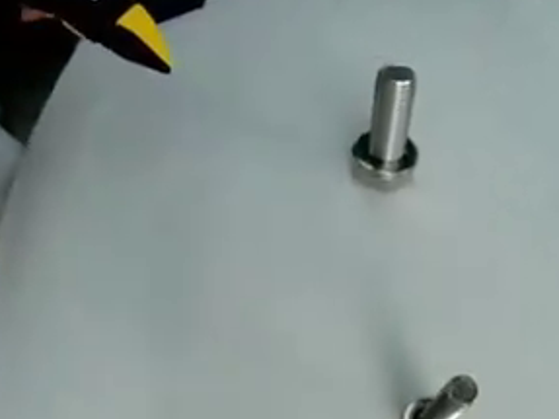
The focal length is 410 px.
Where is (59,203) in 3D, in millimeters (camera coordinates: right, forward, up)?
(-151, 254, 10)

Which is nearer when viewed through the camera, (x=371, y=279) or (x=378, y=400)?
(x=378, y=400)

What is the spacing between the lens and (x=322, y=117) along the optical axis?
10.67 inches

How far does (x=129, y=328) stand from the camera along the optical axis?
187 mm

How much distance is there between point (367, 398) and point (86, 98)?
33.4 centimetres

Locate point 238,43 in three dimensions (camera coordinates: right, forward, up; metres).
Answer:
(-0.043, 0.359, 0.151)

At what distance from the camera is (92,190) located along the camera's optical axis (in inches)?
10.04

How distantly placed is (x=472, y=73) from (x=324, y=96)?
12.9cm

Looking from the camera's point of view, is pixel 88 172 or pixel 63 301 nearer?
pixel 63 301

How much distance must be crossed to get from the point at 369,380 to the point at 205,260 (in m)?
0.100

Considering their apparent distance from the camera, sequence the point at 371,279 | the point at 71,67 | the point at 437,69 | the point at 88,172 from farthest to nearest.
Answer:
1. the point at 71,67
2. the point at 437,69
3. the point at 88,172
4. the point at 371,279

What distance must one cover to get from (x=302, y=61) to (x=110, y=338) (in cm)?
24.8

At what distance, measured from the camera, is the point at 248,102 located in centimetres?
29.2

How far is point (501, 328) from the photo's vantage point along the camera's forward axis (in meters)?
0.162

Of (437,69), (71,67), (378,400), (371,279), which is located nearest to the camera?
(378,400)

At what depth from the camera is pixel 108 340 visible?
0.184 m

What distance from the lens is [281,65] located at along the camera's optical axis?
1.062 ft

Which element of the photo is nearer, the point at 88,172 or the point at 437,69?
the point at 88,172

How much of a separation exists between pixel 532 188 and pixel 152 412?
23.9 cm

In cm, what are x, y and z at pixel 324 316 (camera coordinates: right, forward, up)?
(1.9, 17.8, -4.7)

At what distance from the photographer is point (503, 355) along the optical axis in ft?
0.504

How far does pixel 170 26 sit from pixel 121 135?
0.189 metres

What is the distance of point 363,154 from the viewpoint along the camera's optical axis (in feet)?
0.720
